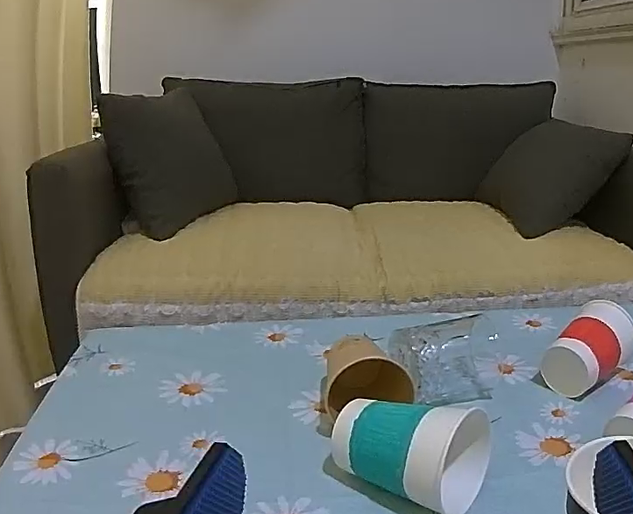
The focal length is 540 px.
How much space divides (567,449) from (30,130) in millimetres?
1348

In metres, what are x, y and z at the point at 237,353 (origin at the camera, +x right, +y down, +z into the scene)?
(-0.085, 0.099, 0.559)

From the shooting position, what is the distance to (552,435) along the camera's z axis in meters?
0.39

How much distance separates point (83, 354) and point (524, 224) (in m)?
0.90

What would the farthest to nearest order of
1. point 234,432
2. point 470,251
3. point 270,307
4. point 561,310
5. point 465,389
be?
point 470,251, point 270,307, point 561,310, point 465,389, point 234,432

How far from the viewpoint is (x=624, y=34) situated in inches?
44.70

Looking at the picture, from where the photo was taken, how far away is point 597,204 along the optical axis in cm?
113.2

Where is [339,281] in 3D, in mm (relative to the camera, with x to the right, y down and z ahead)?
(41, 44, 950)

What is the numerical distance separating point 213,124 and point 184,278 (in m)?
0.55

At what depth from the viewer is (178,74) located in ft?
5.03

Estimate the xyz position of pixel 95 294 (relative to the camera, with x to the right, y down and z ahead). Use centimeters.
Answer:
(-40.2, 5.8, 91.9)

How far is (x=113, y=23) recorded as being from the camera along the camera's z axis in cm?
148.7

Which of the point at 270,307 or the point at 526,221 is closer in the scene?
the point at 270,307

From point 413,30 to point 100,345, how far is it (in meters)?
1.31

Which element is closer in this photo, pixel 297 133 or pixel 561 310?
pixel 561 310

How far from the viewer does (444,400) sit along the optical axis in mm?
454

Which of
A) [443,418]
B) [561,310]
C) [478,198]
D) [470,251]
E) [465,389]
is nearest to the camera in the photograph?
[443,418]

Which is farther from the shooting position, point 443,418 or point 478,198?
point 478,198

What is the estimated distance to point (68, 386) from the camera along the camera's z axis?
49.2 cm

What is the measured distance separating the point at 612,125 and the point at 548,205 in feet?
1.30

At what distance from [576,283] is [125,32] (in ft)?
4.69

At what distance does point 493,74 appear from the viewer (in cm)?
153.8

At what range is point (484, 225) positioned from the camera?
1.15 metres
